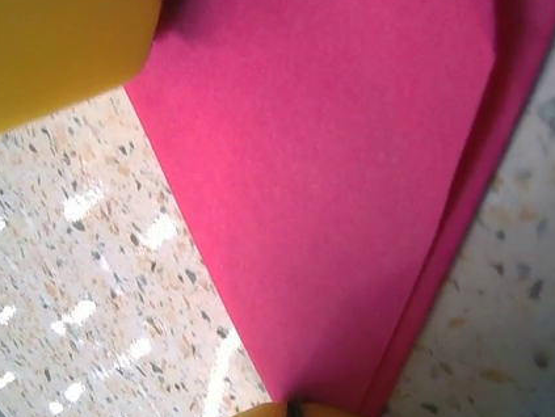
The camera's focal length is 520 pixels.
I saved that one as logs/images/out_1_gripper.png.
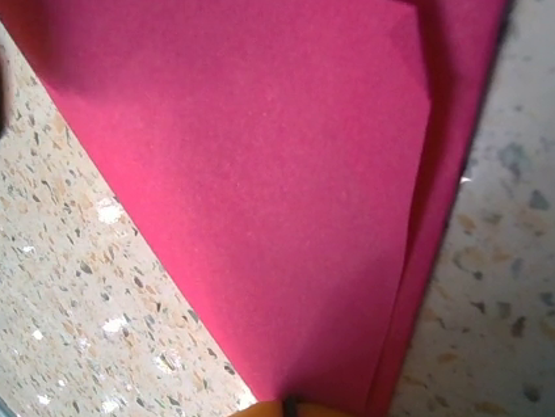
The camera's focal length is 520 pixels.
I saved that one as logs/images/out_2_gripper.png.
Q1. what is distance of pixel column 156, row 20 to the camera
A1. 7.2 cm

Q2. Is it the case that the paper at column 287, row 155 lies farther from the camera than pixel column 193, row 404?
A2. no

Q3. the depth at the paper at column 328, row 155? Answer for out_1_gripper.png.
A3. 6.9 cm

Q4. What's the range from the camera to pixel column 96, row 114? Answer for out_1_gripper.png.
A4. 10.0 cm

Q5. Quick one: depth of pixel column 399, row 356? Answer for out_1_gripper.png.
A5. 7.2 cm

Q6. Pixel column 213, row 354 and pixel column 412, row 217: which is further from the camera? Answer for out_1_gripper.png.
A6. pixel column 213, row 354

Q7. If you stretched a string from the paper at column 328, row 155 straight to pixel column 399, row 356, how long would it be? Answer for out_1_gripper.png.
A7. 3.0 cm

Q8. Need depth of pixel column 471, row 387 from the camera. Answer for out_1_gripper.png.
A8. 6.7 cm

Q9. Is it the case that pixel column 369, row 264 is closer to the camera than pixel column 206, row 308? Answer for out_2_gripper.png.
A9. yes

